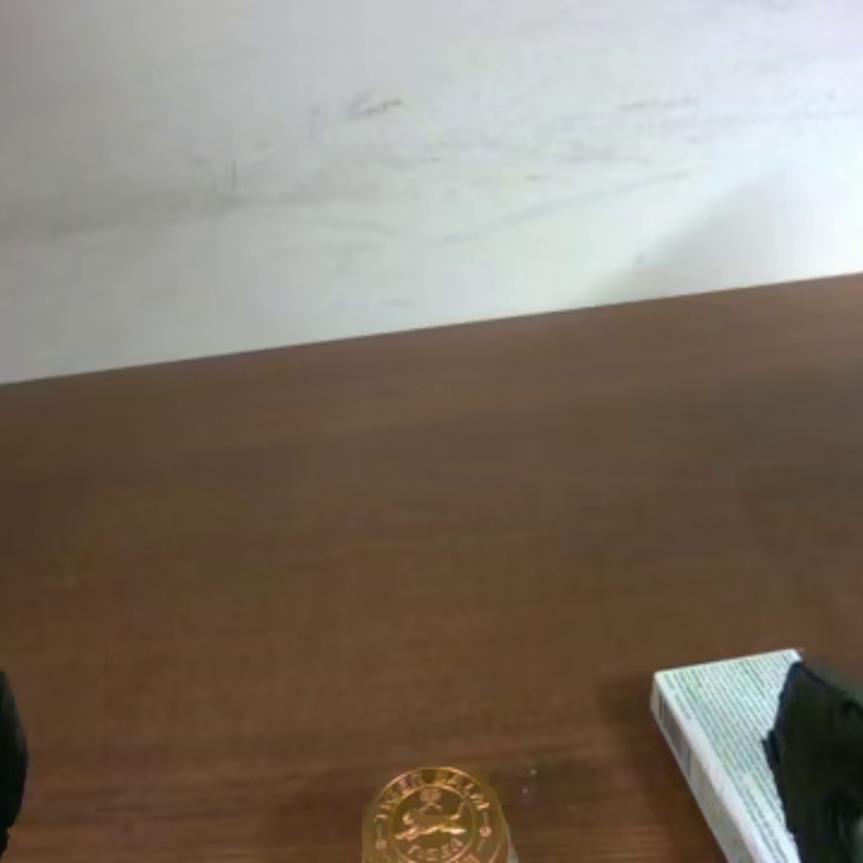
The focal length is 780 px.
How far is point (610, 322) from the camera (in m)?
0.582
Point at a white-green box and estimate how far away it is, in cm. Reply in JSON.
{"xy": [727, 744], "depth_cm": 24.0}
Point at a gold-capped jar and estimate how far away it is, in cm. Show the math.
Location: (432, 823)
Opposite edges: (365, 815), (504, 815)
Span in the image = 504 - 365 = 139 px
Physical span ≈ 3.7 cm
Distance from the camera = focal length × physical span / span in the image = 780 × 3.7 / 139 = 20.8 cm
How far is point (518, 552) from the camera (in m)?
0.374
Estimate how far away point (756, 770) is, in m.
0.231
